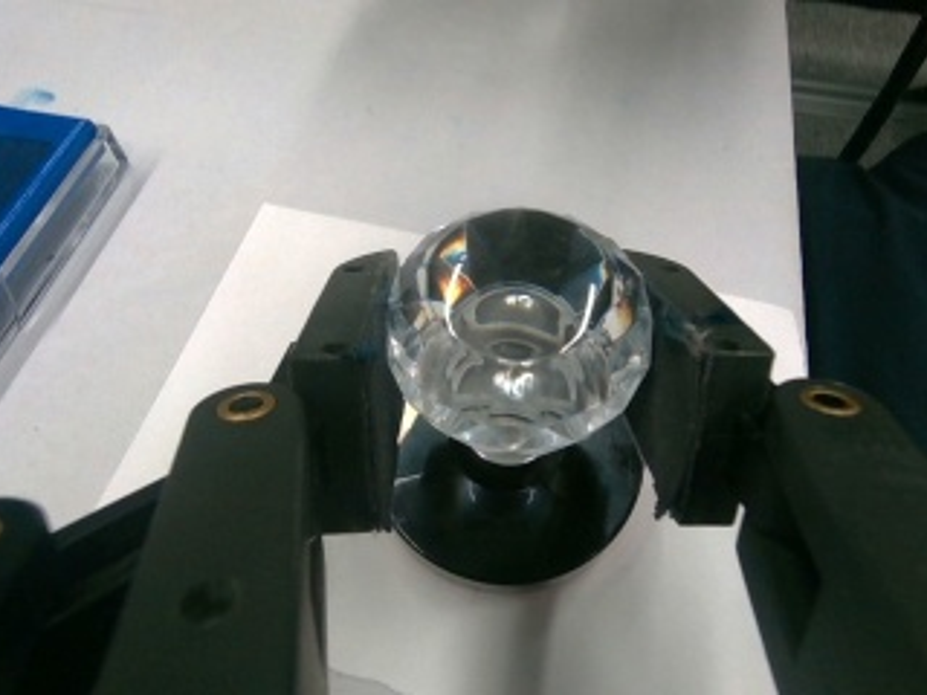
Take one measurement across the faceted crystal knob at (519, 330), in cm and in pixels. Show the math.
Real size: about 3.5 cm
Edges: (397, 381), (641, 280)
Size in the image = sqrt((641 - 397)^2 + (381 - 280)^2) = 264 px
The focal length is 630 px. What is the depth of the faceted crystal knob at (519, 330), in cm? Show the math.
Distance = focal length * real size / size in the image = 630 * 3.5 / 264 = 8.4 cm
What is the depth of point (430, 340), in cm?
7.9
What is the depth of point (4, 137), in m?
0.16
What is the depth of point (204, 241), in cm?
16.5
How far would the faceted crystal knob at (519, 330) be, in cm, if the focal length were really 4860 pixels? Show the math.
Distance = focal length * real size / size in the image = 4860 * 3.5 / 264 = 64.4 cm
